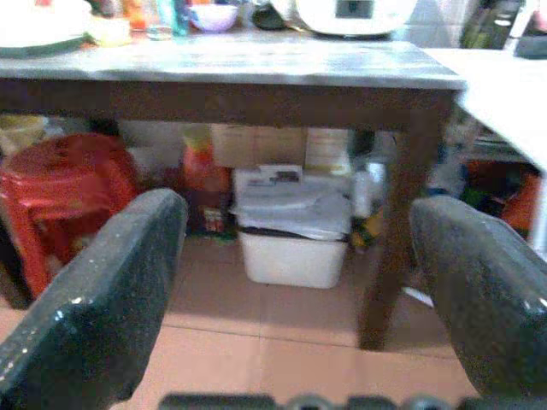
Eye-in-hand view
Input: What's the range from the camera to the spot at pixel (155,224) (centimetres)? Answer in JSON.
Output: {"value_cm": 7.7}
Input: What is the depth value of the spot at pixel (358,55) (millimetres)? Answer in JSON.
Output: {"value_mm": 639}
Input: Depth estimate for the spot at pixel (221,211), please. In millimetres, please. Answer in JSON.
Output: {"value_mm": 1261}
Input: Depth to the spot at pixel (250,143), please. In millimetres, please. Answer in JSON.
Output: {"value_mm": 1096}
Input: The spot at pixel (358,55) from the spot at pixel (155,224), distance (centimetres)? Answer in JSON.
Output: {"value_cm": 65.1}
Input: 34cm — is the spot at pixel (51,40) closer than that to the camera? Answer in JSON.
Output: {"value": false}
